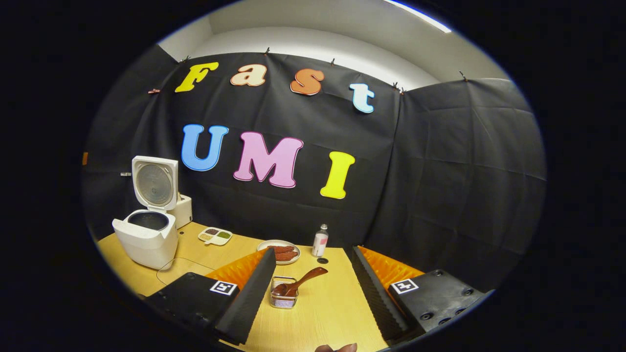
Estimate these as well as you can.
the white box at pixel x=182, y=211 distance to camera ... 59.6 cm.
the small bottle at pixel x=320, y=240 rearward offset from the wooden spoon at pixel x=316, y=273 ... 31.8 cm.
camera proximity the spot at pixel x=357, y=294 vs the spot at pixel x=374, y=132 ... The spot at pixel x=357, y=294.
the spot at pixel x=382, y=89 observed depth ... 93.9 cm.
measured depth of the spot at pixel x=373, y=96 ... 91.9 cm.
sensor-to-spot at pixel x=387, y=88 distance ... 94.9 cm.
